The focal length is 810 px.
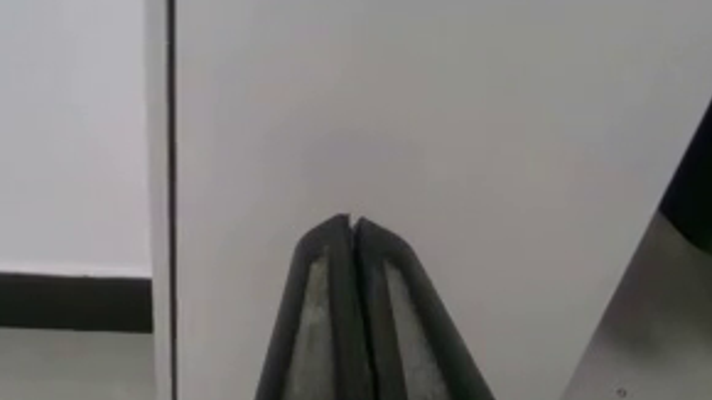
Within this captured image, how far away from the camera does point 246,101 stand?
0.318 meters

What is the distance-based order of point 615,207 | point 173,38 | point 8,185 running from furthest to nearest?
1. point 8,185
2. point 615,207
3. point 173,38

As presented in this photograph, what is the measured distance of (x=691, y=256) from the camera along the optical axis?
0.733m

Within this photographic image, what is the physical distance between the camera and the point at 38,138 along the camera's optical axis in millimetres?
605

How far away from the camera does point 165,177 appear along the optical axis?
1.085 feet

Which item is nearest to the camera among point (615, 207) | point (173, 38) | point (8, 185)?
point (173, 38)

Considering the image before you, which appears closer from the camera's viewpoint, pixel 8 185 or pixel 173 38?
pixel 173 38

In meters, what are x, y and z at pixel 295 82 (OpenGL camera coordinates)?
(-0.024, 0.046, -0.316)

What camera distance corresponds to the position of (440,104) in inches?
13.03

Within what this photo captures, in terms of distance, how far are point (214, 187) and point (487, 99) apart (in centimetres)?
11.8

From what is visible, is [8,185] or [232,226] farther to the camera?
[8,185]

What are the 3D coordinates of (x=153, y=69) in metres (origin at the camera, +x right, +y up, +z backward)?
(-0.077, 0.049, -0.303)

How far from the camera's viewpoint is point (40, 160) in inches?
24.24

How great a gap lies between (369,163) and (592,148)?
96 mm

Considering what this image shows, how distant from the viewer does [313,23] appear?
0.303 m

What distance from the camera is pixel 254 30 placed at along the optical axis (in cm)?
30.0

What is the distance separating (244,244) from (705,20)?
207mm

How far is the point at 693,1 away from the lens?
0.318 metres

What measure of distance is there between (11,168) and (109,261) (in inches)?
4.57

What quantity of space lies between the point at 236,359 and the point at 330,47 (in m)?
0.179

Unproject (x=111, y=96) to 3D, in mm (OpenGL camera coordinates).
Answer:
(-183, 77, -591)

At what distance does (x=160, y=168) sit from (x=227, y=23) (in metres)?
0.069

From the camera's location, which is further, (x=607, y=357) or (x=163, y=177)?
(x=607, y=357)
